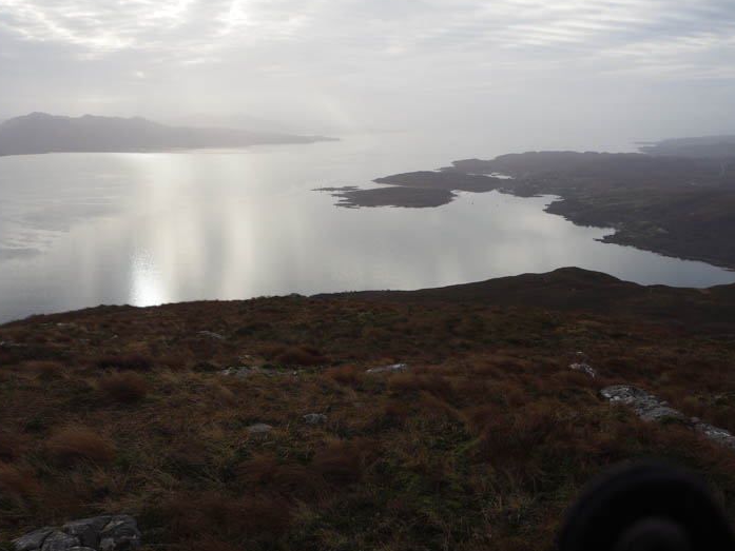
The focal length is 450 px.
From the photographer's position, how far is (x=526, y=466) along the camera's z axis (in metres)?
6.16

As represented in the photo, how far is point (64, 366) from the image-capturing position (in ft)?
37.7

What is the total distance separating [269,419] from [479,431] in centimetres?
367

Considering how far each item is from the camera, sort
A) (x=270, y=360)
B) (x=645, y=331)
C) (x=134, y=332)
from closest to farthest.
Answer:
1. (x=270, y=360)
2. (x=134, y=332)
3. (x=645, y=331)

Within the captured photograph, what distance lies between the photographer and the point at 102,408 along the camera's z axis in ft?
28.5

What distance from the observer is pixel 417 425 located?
7.81 meters

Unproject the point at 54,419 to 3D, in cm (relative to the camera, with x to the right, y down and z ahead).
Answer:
(-546, 253, 802)

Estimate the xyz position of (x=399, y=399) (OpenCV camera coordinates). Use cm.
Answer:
(66, 257, 938)

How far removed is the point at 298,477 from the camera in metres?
5.93

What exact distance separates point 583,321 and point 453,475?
24732 millimetres

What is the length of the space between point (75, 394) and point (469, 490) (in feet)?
26.4

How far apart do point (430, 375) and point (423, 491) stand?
5273 millimetres

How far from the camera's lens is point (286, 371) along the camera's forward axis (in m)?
12.9

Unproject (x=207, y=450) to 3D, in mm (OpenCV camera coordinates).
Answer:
(-2358, 2584, 6751)

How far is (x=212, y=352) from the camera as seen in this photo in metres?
15.8

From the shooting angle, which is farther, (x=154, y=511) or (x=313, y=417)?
(x=313, y=417)

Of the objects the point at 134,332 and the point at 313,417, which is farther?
the point at 134,332

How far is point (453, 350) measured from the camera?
64.6 feet

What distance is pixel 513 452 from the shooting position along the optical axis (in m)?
6.51

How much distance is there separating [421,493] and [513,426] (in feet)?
7.43

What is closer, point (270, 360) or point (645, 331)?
point (270, 360)

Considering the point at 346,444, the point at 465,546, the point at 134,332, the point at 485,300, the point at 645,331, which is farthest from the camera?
the point at 485,300

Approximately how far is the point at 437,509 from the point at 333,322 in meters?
18.8
